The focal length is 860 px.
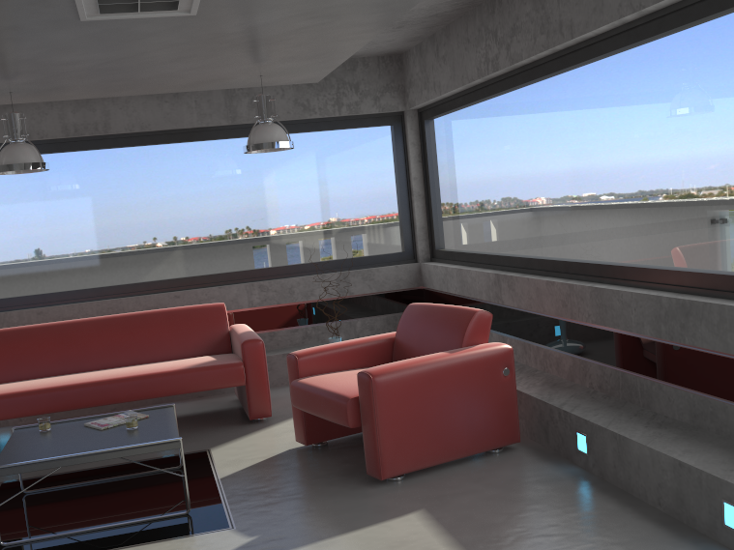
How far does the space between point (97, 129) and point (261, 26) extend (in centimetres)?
344

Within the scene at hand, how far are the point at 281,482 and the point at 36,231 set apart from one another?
4.00m

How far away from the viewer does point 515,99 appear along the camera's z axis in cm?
651

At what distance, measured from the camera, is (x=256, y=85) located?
6985 mm

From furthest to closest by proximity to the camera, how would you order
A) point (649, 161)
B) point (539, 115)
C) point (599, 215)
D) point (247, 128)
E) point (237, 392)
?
1. point (247, 128)
2. point (237, 392)
3. point (539, 115)
4. point (599, 215)
5. point (649, 161)

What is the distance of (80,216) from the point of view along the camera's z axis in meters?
7.85

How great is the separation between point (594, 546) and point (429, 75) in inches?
193

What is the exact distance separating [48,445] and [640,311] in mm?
3446

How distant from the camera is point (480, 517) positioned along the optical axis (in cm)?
428

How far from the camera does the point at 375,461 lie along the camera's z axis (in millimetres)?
4868

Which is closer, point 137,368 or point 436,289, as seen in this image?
point 137,368

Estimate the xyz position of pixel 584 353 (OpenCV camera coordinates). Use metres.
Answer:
(1.39, 0.50, 5.53)

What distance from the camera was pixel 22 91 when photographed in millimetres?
6056

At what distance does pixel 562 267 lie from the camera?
5979mm

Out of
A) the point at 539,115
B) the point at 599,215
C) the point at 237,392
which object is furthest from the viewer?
the point at 237,392

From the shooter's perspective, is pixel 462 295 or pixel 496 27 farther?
pixel 462 295

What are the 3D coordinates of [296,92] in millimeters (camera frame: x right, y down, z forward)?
(-669, -1723, 8145)

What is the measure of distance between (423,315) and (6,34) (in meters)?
3.04

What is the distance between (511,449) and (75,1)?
3533mm

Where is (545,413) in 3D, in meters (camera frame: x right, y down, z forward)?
(1.10, 0.85, 5.28)

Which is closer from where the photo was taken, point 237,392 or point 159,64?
point 159,64

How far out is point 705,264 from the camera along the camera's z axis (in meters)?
4.57

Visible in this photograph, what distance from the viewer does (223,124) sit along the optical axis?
7988 mm
